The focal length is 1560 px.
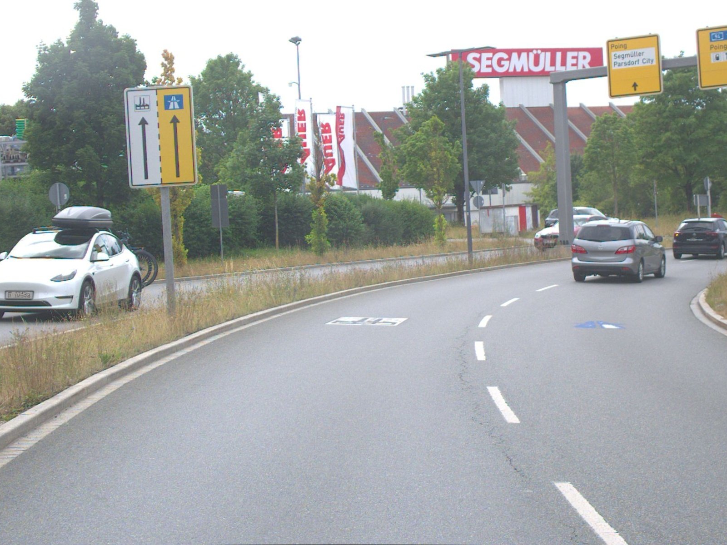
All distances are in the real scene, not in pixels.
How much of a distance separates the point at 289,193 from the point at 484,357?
160 ft

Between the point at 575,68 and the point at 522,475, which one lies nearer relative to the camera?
the point at 522,475

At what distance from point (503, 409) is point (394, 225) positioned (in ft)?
193

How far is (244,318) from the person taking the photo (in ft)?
81.1

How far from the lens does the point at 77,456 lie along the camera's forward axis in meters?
10.4

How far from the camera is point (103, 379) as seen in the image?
14.8m

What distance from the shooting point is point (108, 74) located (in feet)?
180

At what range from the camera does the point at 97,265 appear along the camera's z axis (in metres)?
28.1

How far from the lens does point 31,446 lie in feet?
35.8

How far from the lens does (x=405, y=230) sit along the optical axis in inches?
2895

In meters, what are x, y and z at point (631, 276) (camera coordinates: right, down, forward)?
(7.17, 0.11, 41.77)

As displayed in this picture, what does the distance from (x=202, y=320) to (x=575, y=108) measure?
3557cm

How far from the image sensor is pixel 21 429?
36.4ft

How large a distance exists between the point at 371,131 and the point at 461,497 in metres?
69.8

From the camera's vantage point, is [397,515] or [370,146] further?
[370,146]

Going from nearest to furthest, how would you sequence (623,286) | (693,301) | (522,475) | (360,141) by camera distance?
1. (522,475)
2. (693,301)
3. (623,286)
4. (360,141)

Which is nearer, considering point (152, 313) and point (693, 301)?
point (152, 313)

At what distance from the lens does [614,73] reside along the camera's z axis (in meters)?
55.5

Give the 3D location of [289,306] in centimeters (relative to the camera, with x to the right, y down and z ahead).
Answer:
(-132, 60, 2769)

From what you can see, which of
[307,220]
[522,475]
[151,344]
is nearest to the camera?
[522,475]

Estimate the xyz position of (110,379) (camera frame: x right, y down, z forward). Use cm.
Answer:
(-240, 101, 1475)

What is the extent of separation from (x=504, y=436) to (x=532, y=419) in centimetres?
113

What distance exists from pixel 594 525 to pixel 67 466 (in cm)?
356
